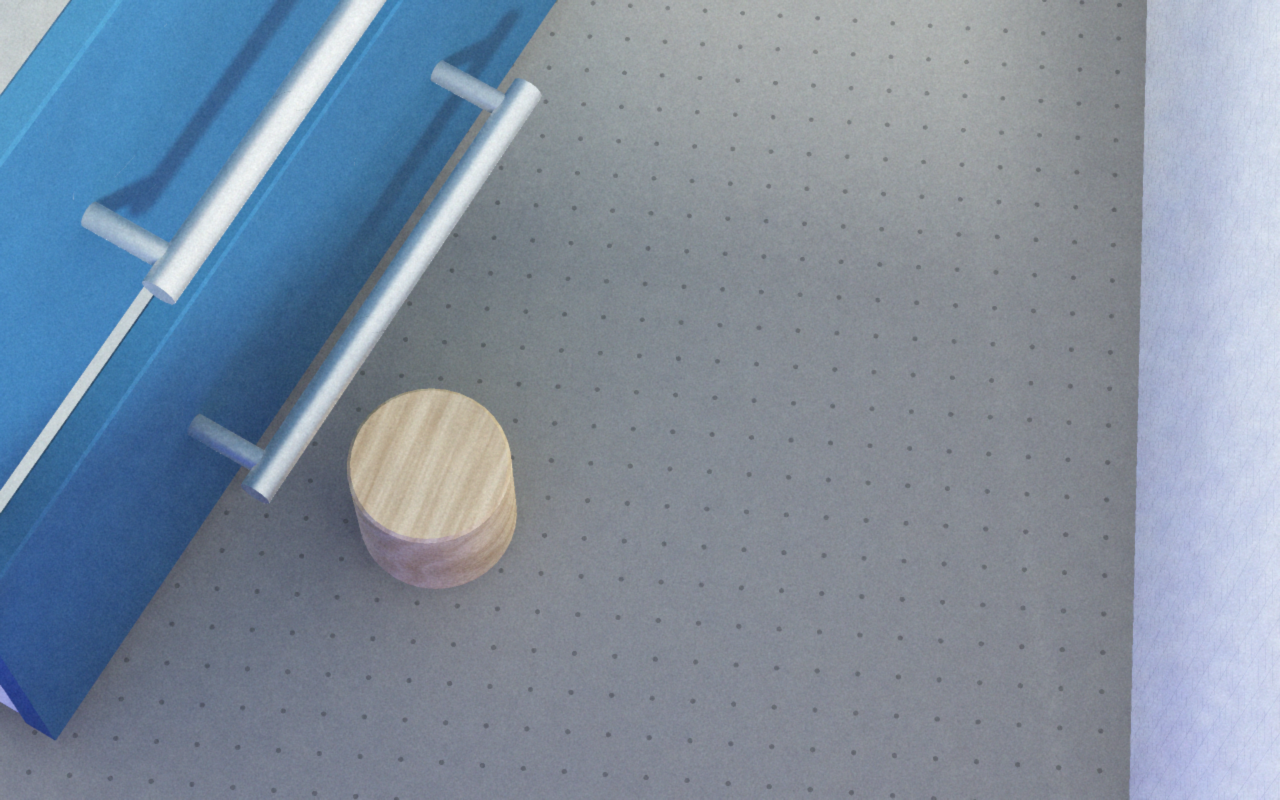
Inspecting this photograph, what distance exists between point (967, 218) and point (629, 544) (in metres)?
0.173

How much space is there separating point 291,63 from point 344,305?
155 mm

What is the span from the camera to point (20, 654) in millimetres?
1012

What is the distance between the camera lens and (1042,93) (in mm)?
1187

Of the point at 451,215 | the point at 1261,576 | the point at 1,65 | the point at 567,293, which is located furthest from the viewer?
the point at 567,293

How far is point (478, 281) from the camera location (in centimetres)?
116.0

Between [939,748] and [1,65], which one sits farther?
[939,748]

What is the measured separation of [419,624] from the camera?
111.5 cm

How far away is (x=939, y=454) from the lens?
1.137m

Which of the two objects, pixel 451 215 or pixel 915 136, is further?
pixel 915 136

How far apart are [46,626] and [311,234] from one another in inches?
6.09

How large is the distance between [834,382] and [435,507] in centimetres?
16.0

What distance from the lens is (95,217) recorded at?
909mm

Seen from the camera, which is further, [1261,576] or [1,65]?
[1,65]

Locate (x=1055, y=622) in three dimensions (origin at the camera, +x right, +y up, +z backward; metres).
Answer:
(0.143, -0.076, -1.115)

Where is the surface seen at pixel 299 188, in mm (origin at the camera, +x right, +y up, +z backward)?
(-108, 67, -1030)

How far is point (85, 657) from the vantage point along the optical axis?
1.073 m

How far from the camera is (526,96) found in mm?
1091

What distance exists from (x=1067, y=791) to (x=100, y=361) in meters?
0.366

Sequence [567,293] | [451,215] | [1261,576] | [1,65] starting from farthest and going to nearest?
[567,293] > [451,215] > [1,65] > [1261,576]

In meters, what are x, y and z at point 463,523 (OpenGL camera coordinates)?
(-0.058, -0.041, -1.073)

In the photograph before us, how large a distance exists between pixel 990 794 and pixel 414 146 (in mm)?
296

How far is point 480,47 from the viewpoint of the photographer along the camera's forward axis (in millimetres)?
1132
